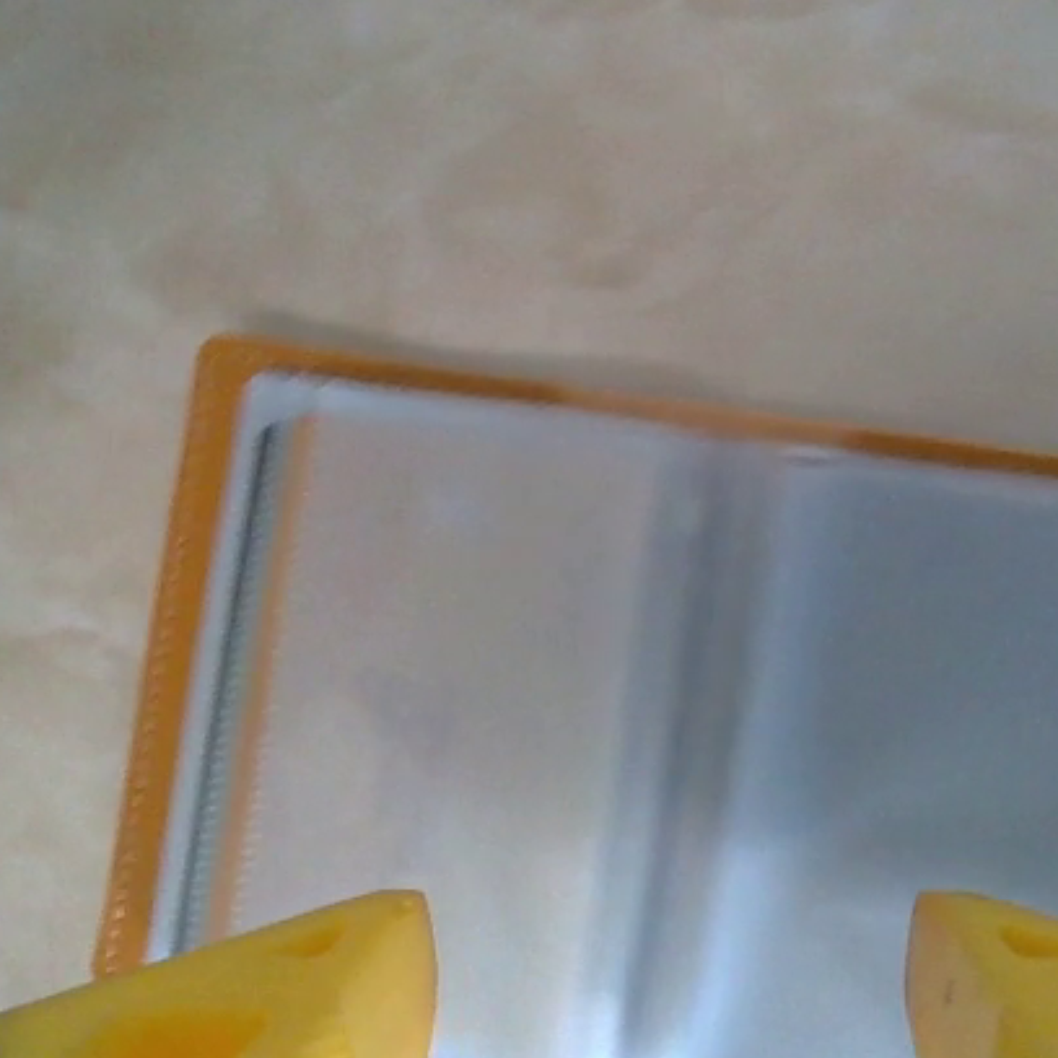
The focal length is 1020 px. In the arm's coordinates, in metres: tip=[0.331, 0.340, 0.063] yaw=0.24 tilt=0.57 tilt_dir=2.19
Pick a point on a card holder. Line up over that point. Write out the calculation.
Card holder: at (719, 755)
Where the gripper would land: (747, 846)
Offset right in the picture: about -0.004 m
Offset up in the picture: about 0.012 m
Picture right, in the arm's axes = (cos(yaw), sin(yaw)) = (cos(0.24), sin(0.24)) = (0.971, 0.238)
Picture up, in the arm's axes = (-sin(yaw), cos(yaw)) = (-0.238, 0.971)
Move = offset right * picture right + offset up * picture up = -0.004 * (0.971, 0.238) + 0.012 * (-0.238, 0.971) = (-0.007, 0.011) m
New position = tip + move = (0.331, 0.340) + (-0.007, 0.011) = (0.324, 0.351) m
Distance to move = sqrt((-0.007)^2 + 0.011^2) = 0.013 m
Lined up to begin with (within 0.02 m)? 0.013 < 0.02, so yes
